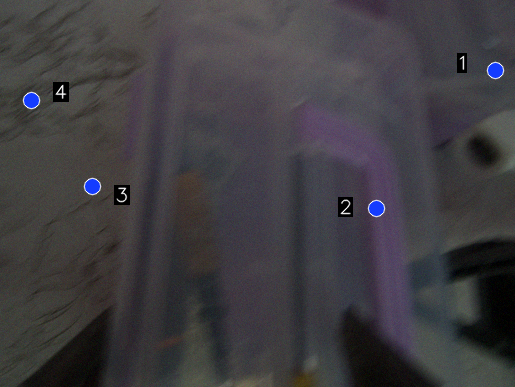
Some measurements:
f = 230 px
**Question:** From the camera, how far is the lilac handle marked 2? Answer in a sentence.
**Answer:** It's about 110 mm away.

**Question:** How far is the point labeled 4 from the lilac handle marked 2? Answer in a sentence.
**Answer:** It comes to 250 mm.

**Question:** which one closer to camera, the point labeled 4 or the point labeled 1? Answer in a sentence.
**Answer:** The nearer one is the point labeled 4.

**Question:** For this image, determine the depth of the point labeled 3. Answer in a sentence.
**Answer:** I'd estimate 171 mm.

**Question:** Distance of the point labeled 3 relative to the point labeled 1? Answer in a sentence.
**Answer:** That's roughly 328 mm.

